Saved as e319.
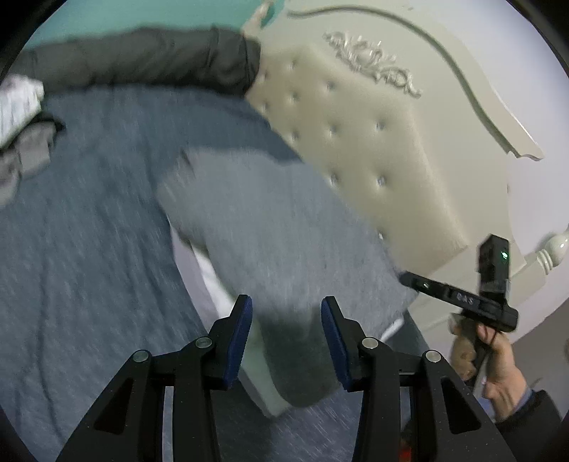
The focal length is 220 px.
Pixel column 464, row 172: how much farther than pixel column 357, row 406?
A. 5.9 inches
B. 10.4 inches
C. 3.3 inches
C. 3.3 inches
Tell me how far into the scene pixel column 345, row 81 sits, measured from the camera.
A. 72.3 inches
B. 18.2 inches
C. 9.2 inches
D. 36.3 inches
B. 18.2 inches
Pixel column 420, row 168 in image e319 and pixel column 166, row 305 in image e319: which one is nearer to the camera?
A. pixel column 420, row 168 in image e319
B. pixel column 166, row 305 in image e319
B. pixel column 166, row 305 in image e319
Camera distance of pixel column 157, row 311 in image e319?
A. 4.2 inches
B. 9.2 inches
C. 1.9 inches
B. 9.2 inches
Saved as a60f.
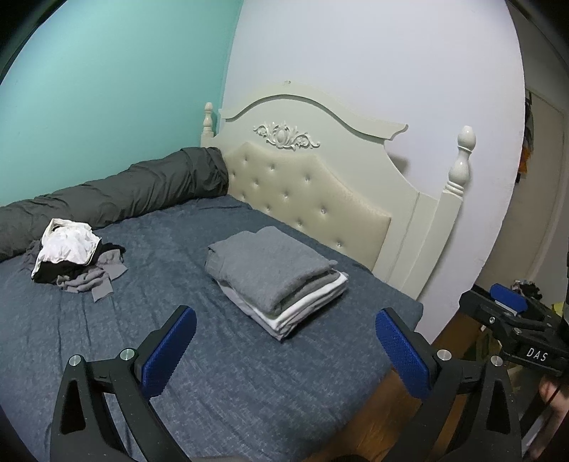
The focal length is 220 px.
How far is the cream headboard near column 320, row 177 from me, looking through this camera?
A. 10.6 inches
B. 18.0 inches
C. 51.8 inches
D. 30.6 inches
D. 30.6 inches
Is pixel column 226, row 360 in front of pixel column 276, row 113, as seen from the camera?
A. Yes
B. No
A. Yes
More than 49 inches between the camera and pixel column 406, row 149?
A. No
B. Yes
A. No
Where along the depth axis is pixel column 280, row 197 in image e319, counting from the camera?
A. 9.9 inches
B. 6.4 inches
A. 9.9 inches
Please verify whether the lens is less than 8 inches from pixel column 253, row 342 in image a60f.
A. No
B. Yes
A. No
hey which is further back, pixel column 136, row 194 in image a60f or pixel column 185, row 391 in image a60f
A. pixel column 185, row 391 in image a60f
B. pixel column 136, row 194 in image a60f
B. pixel column 136, row 194 in image a60f
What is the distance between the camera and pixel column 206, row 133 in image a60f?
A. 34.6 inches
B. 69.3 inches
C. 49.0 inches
C. 49.0 inches
